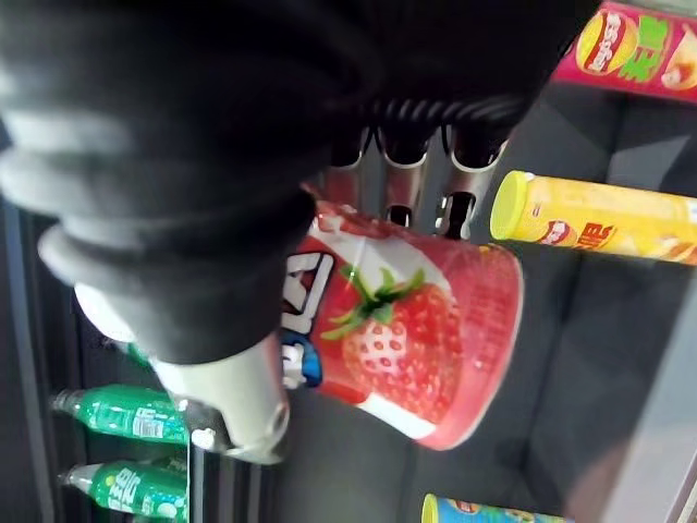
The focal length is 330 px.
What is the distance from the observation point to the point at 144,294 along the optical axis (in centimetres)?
5.5

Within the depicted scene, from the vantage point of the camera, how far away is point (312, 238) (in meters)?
0.100

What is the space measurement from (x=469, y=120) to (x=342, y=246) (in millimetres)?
47

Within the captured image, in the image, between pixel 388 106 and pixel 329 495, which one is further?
pixel 329 495

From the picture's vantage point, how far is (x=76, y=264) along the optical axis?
53 mm

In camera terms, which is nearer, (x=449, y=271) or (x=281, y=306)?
(x=281, y=306)

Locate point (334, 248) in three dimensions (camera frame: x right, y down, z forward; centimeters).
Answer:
(-0.2, -0.8, 9.9)

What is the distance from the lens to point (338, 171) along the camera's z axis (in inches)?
5.12

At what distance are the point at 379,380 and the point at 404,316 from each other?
20 mm

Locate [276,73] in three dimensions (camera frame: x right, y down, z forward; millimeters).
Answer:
(-9, -28, 46)

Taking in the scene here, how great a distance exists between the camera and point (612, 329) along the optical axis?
429 millimetres

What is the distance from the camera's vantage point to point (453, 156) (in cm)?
11.6

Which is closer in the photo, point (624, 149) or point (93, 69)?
point (93, 69)

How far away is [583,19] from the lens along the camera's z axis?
5.8 cm

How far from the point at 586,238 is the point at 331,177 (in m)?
0.273

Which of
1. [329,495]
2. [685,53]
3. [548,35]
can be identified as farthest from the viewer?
[329,495]

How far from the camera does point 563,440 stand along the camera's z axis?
0.486 metres

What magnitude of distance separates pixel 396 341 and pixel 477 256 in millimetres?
37

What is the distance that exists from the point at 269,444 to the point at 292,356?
0.024m

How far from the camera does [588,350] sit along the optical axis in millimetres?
465

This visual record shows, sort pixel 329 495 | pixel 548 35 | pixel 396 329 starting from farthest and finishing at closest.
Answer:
pixel 329 495
pixel 396 329
pixel 548 35

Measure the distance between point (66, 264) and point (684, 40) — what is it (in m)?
0.437

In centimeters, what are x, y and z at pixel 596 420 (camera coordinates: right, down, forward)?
(34.0, 19.4, 43.4)
